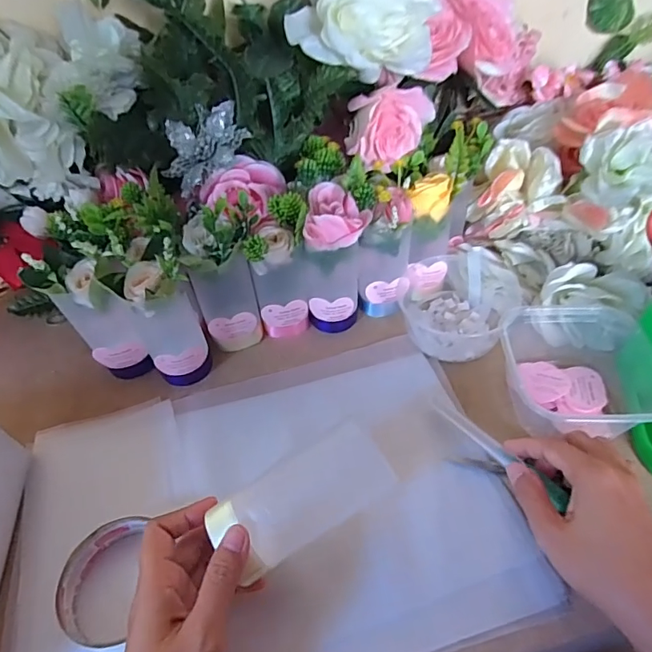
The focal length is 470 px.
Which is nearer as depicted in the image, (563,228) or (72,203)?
(72,203)

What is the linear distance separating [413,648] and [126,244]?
1.259ft

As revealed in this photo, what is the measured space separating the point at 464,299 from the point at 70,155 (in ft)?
1.315

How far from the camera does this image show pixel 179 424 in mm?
422

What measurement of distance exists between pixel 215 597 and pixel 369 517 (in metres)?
0.126

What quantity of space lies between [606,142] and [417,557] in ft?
1.270

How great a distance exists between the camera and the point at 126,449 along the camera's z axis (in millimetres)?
408

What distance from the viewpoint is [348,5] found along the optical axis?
32.7cm

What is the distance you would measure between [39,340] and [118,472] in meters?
0.216

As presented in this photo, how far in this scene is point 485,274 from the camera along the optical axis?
1.586 feet

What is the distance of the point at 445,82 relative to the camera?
1.497ft

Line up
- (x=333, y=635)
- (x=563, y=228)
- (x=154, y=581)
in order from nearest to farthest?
1. (x=154, y=581)
2. (x=333, y=635)
3. (x=563, y=228)

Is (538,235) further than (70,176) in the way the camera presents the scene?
Yes

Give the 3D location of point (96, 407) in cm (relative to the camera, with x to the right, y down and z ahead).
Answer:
(-22.2, 7.9, 45.4)

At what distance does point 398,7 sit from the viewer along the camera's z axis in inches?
12.99

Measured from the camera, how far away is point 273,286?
464mm

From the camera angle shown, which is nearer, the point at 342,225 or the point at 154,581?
the point at 154,581

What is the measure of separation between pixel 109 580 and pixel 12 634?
62mm

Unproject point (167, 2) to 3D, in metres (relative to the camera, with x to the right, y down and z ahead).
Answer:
(-0.123, -0.251, 0.365)

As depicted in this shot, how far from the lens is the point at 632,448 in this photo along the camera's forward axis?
0.386 meters

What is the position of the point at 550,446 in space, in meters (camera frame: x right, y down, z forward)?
(0.157, 0.084, 0.329)

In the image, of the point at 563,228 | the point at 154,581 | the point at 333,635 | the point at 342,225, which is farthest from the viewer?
the point at 563,228

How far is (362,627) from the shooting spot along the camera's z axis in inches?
12.18
